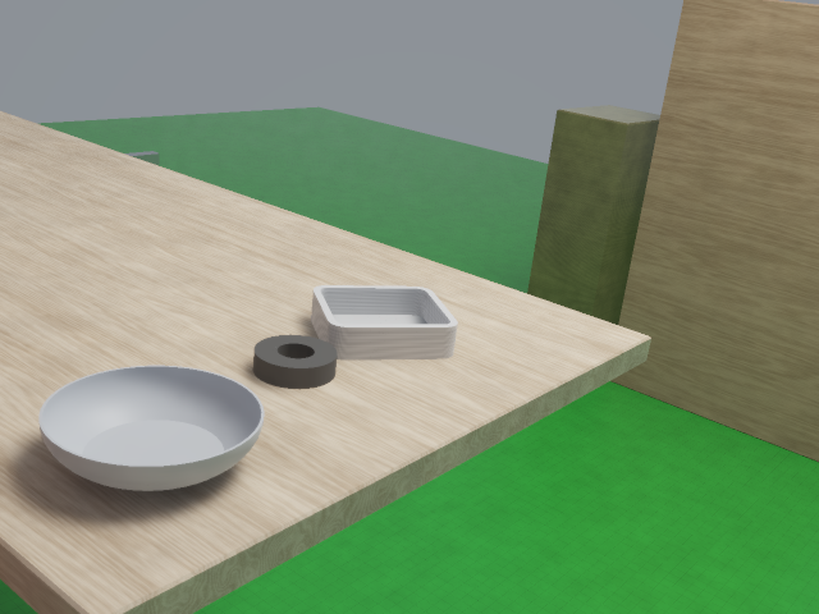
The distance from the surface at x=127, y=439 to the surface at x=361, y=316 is 0.326 m.
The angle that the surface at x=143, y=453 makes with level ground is 0 degrees.
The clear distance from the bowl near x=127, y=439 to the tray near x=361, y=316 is 0.155 m.
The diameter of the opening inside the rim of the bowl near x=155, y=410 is 0.143 m.
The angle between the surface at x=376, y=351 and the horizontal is 90 degrees.
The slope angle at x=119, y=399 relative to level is 47 degrees.
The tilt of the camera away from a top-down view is 70 degrees.
